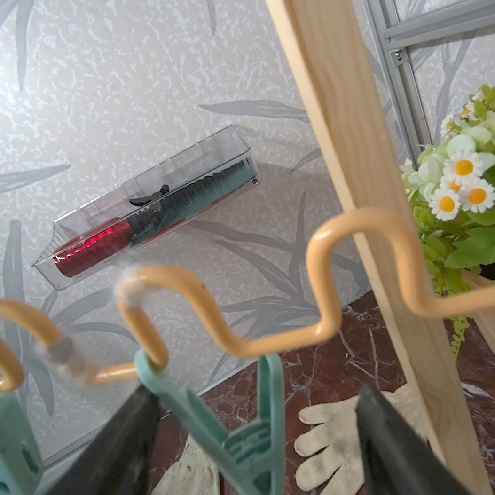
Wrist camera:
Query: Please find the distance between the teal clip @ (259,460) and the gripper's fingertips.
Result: 1.7 cm
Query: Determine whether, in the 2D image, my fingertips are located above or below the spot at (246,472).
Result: above
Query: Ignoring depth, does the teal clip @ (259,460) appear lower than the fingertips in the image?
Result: yes
